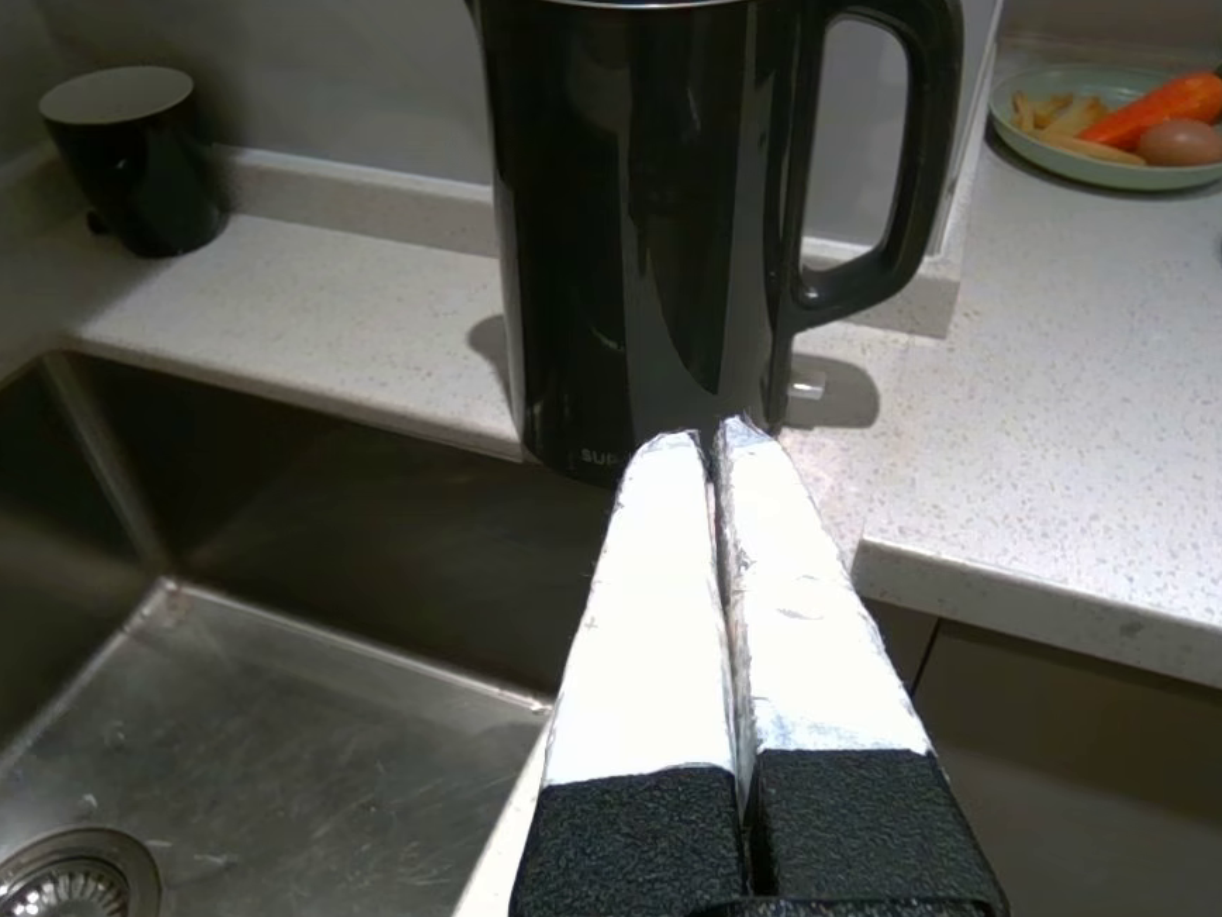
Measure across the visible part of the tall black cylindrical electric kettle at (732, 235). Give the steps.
True span ≈ 18.2 cm
Opposite edges: (500, 235), (929, 235)
Span in pixels = 929 - 500 = 429 px
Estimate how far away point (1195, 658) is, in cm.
40.8
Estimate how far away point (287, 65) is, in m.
0.57
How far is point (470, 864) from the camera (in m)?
0.54
